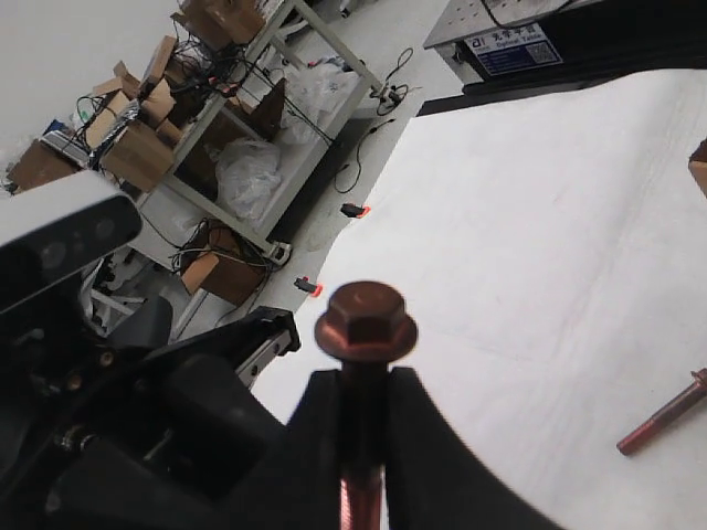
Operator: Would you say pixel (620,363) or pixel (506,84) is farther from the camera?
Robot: Pixel (506,84).
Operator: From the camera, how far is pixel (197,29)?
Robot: Approx. 2.309 m.
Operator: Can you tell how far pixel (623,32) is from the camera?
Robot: Approx. 0.583 m.
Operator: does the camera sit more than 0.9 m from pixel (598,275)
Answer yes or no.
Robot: No.
